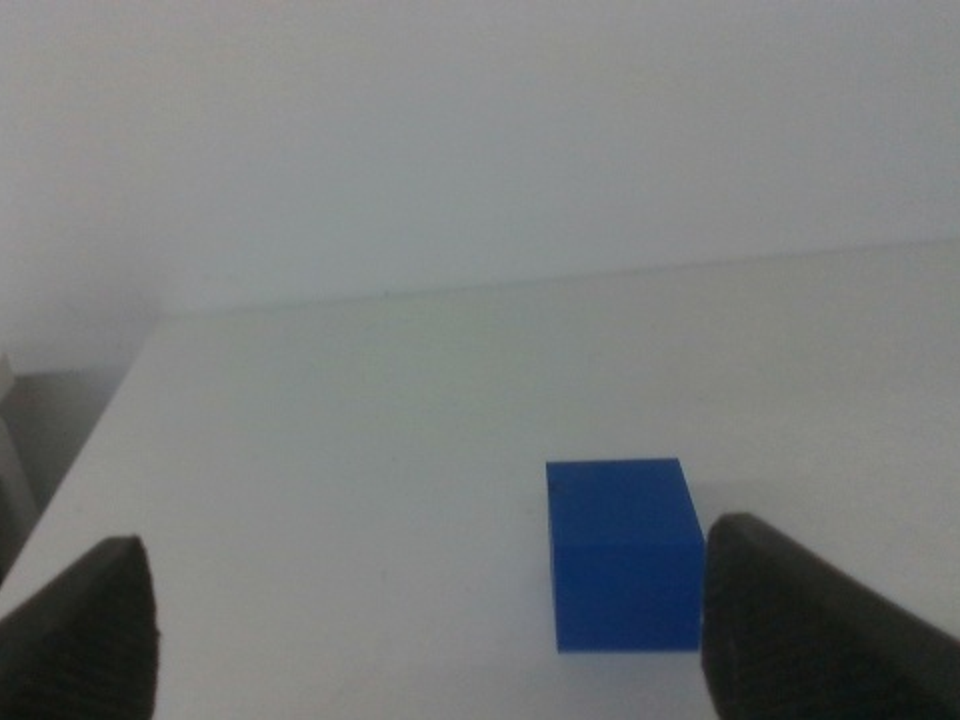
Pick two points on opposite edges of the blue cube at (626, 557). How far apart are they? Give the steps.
Actual size ≈ 6.9 cm
Edge pixels: (623, 460), (630, 650)
Size in the image = sqrt((630 - 623)^2 + (650 - 460)^2) = 190 px
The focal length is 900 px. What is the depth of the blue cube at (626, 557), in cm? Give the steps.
Depth = focal length * actual size / size in the image = 900 * 6.9 / 190 = 32.7 cm
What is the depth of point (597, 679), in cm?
32.6
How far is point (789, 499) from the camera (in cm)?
40.0
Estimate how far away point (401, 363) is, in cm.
56.3
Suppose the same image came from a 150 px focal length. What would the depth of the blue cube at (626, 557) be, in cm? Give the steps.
Depth = focal length * actual size / size in the image = 150 * 6.9 / 190 = 5.4 cm
